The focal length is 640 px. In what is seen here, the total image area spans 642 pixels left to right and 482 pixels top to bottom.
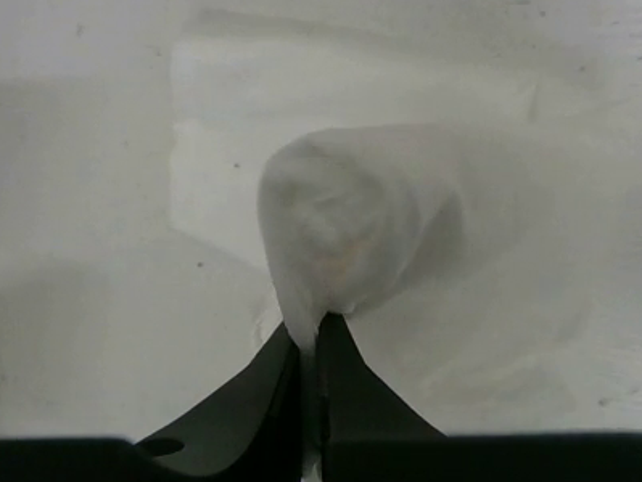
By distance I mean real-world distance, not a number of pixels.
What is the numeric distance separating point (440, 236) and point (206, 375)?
155 millimetres

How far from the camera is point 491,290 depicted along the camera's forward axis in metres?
0.25

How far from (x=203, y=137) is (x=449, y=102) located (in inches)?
4.89

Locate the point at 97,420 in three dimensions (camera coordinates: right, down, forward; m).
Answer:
(-0.137, 0.110, 0.388)

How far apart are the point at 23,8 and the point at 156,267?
0.539ft

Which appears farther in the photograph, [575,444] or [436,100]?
[436,100]

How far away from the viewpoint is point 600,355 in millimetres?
238

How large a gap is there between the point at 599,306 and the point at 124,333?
0.25 metres

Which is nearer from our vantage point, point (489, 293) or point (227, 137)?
point (489, 293)

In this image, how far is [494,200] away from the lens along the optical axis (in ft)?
0.81

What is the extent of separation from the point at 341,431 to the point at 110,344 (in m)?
0.32

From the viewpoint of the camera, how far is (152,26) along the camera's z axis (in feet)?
1.03

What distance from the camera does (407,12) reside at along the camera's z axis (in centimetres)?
25.0

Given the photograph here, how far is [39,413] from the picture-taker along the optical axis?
41.5 cm

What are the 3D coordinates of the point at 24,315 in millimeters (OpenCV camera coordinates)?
(-188, 47, 404)

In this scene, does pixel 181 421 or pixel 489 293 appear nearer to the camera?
pixel 181 421

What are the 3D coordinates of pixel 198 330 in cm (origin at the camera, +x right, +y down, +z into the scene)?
(-6.4, 4.7, 33.5)

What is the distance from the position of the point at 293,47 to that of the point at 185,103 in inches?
2.62

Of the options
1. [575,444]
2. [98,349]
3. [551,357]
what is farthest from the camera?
[98,349]

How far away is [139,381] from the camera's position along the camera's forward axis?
364 mm

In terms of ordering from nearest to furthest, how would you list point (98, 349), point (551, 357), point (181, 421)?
point (181, 421)
point (551, 357)
point (98, 349)

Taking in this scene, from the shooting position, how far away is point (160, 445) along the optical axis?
76 mm

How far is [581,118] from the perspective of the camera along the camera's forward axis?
22.6cm
